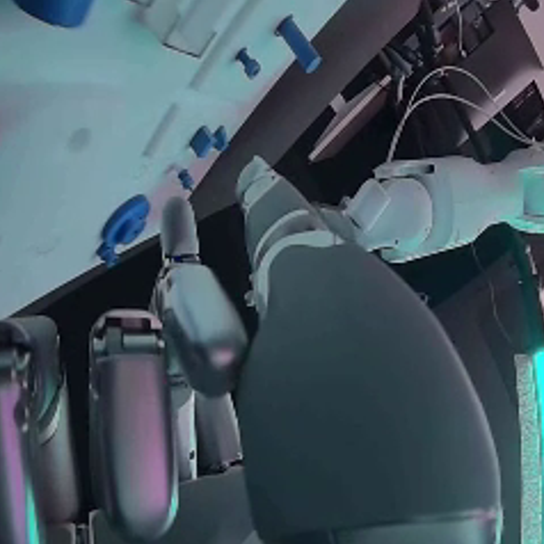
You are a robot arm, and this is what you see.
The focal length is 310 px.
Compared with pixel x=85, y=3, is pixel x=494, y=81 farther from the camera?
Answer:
yes
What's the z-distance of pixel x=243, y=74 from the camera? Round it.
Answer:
11 inches
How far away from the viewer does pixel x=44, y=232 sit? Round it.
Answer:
8 inches
